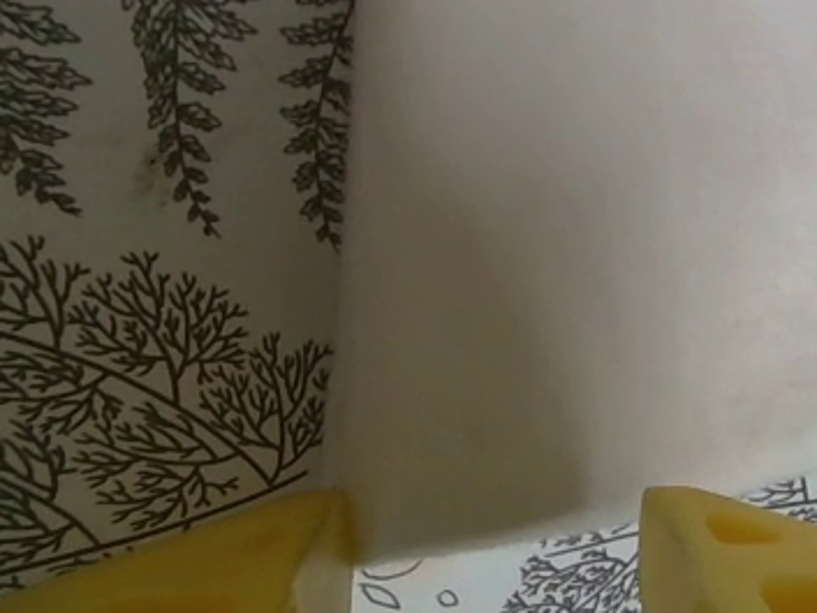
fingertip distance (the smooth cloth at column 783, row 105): 5.8 cm
